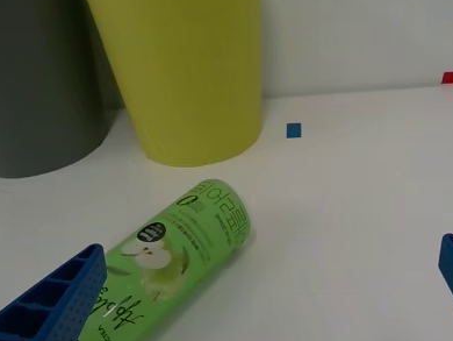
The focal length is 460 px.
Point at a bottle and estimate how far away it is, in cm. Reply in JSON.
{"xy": [153, 271], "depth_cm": 31.8}
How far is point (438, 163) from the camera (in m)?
0.498
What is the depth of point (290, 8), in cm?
61.6
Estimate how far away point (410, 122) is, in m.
0.581
